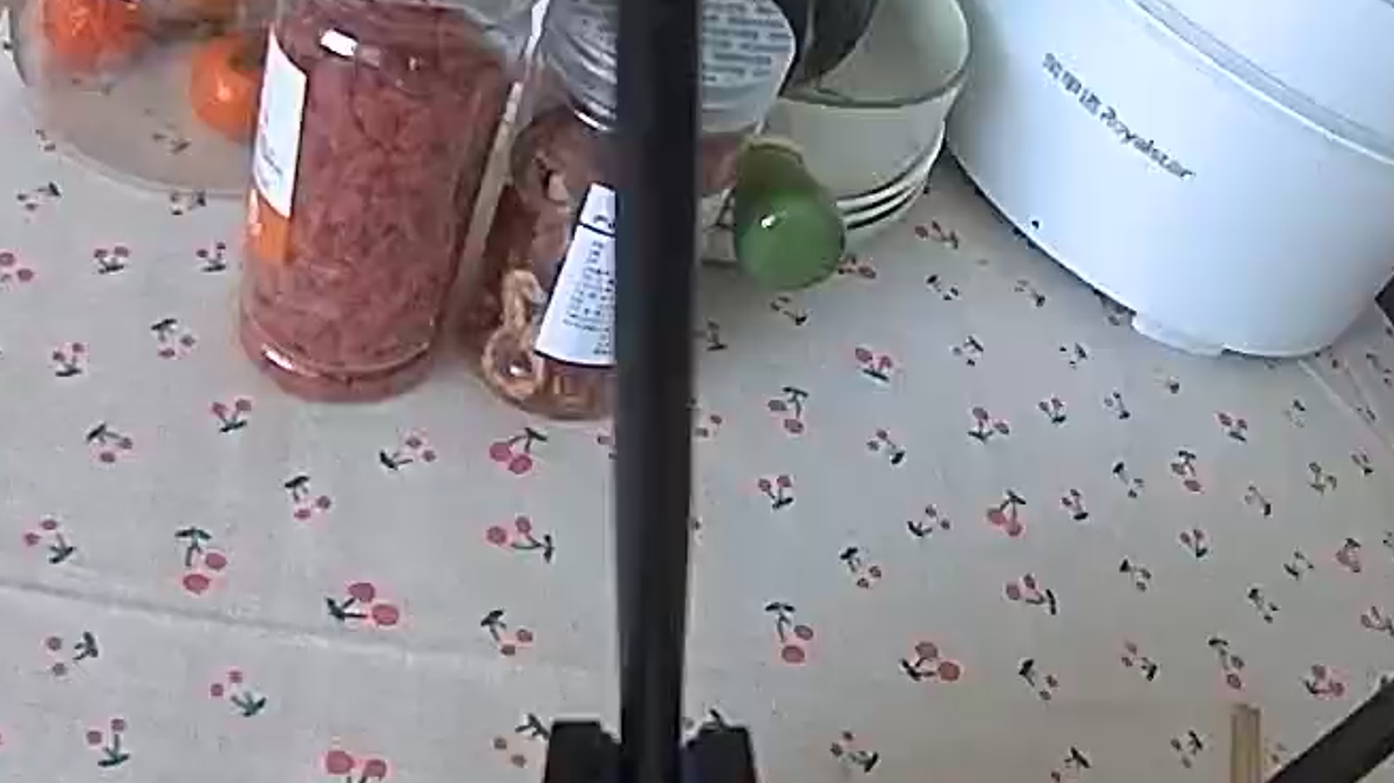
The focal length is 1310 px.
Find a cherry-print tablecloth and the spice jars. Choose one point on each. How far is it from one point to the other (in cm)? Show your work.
Cherry-print tablecloth: pixel (192, 650), depth ≈ 28.4 cm
Spice jars: pixel (394, 105), depth ≈ 27.1 cm
Gap across the image ≈ 12.9 cm
Depth gap = 28.4 − 27.1 = 1.3 cm
Distance = √(gap across the image² + depth gap²) = √(12.9² + 1.3²) = 13.0 cm
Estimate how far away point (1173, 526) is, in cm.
40.7
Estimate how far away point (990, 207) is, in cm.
48.9
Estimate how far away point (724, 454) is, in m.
0.37
